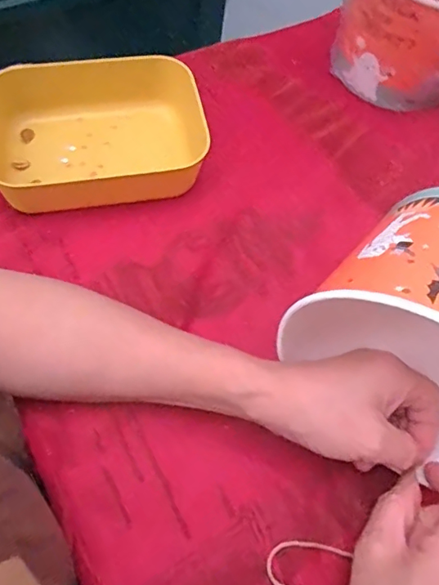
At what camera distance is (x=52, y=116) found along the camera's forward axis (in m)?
0.480

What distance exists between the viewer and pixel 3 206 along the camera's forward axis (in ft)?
1.427

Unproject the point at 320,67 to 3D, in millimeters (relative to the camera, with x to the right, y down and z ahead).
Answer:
(114, -258, 563)

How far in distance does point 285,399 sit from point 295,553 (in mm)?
105

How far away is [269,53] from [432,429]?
0.417 meters

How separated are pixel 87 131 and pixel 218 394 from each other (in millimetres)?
299

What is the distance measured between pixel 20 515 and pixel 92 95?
372mm

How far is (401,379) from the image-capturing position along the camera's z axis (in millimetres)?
336

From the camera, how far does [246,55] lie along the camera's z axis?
54.7 cm

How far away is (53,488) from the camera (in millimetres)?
354

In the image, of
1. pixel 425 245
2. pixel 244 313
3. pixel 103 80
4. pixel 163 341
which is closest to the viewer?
pixel 425 245

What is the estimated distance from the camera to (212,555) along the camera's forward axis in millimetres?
353

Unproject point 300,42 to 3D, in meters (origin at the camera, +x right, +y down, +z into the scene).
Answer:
(0.096, -0.299, 0.581)

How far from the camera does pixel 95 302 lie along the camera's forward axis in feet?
1.145

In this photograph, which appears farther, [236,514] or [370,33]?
[370,33]

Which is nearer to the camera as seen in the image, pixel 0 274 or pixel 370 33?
pixel 0 274

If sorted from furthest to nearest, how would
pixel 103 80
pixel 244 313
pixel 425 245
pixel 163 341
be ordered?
pixel 103 80, pixel 244 313, pixel 163 341, pixel 425 245

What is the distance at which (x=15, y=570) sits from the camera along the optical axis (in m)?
0.266

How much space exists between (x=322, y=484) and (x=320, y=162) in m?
0.287

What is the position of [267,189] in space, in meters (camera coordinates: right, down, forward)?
(0.044, -0.098, 0.474)

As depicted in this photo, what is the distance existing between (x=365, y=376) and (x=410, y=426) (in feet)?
0.207

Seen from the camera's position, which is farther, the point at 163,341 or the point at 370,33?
the point at 370,33

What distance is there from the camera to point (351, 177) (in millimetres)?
493
